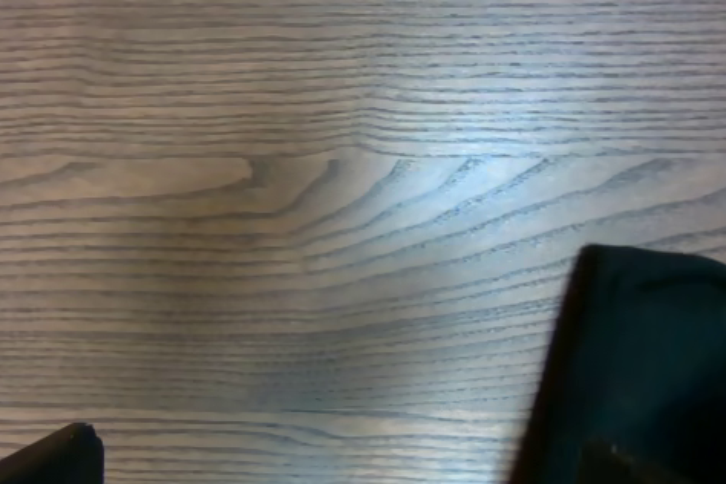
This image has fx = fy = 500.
the black fabric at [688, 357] horizontal side vs hand	Right
fingertip plane to the black fabric	12 cm
